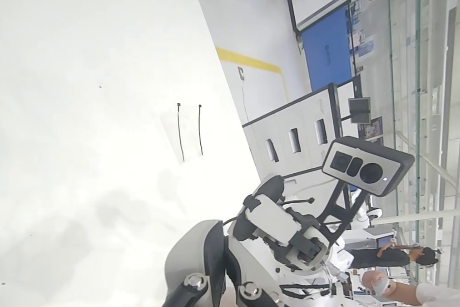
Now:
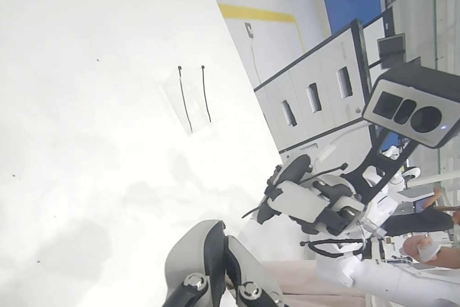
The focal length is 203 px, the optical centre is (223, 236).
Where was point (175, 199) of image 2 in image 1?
[161, 223]
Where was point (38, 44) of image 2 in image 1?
[43, 65]
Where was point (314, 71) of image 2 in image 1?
[296, 118]
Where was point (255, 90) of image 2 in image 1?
[243, 126]
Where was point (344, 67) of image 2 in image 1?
[321, 119]
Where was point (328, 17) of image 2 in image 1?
[308, 74]
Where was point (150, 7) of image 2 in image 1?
[156, 46]
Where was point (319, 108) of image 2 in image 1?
[298, 150]
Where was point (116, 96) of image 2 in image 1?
[115, 121]
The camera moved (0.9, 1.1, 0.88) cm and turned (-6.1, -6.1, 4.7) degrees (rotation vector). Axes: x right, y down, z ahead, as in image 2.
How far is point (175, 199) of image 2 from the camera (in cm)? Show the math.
In image 1: (161, 223)
Lens distortion: small
Corrected for the turn = (161, 223) rotated by (6.1, 6.1, -4.7) degrees = (182, 206)
Parallax in x = 182 - 175 = 7 px, too small to triangulate
Depth by eye: about 35.0 cm
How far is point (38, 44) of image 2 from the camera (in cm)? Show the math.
In image 1: (43, 65)
Lens distortion: too large to triangulate
Depth by eye: about 22.7 cm
